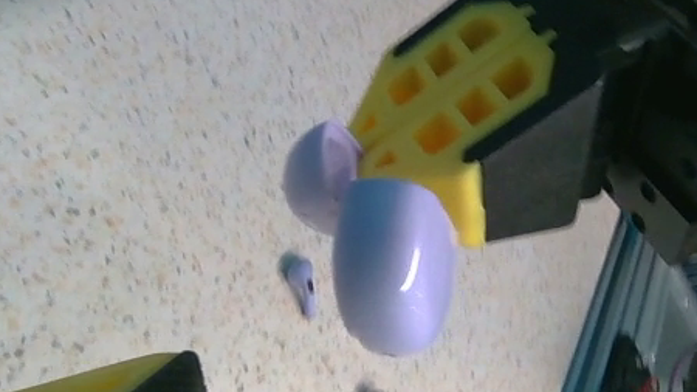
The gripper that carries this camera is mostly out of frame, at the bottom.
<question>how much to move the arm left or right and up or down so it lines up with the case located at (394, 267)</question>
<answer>1.0cm to the left and 0.2cm up</answer>
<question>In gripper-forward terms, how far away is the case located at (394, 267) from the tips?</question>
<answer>~2.8cm</answer>
